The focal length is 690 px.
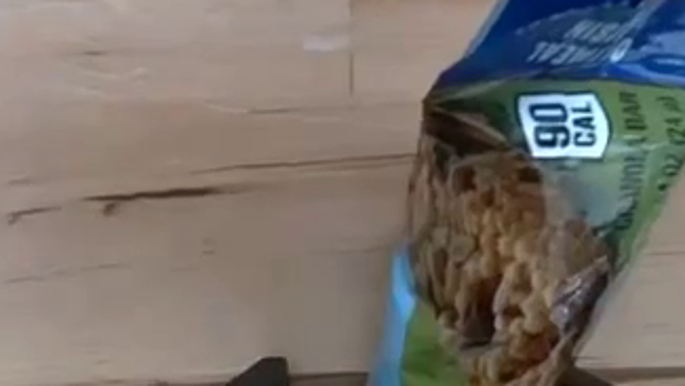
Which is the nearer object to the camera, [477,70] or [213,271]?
[477,70]

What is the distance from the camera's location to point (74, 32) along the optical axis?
0.08m

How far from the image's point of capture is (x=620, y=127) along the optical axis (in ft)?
0.22

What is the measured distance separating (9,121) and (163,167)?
0.02 metres

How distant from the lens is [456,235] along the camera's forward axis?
0.08 metres

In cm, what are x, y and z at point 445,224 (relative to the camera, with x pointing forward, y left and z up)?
(7.6, -1.1, -0.4)

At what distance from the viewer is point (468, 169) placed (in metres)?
0.07

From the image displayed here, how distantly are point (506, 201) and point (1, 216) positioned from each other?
0.219 feet

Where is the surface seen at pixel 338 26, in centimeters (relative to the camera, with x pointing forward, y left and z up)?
(8.2, 0.0, 1.9)

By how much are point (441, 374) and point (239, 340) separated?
3.3 cm

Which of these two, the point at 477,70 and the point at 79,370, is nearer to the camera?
the point at 477,70

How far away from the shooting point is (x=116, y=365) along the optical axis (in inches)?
4.01

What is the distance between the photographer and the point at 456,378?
8.0 cm

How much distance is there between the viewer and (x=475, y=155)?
0.07 m

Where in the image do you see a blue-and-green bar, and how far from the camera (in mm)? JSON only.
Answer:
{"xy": [509, 285], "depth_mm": 74}

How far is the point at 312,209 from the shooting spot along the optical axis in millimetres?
91

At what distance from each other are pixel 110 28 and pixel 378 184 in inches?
1.46
